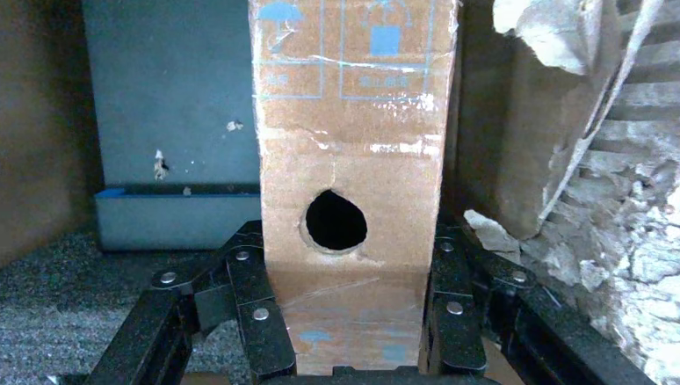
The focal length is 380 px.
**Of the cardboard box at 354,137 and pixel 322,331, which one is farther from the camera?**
Comparing how far pixel 322,331 and the cardboard box at 354,137 are from the camera, the farther is pixel 322,331.

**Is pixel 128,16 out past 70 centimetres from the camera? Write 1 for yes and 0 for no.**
0

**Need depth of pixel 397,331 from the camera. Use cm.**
In camera coordinates, pixel 397,331 has a depth of 11.9 centimetres.

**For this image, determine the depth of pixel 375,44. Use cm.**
From where the picture was taken, pixel 375,44 is about 9.3 centimetres away.

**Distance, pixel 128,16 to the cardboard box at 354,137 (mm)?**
The distance separating pixel 128,16 and the cardboard box at 354,137 is roughly 273 millimetres.

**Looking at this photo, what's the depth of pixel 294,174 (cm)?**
Pixel 294,174 sits 10.4 centimetres from the camera.

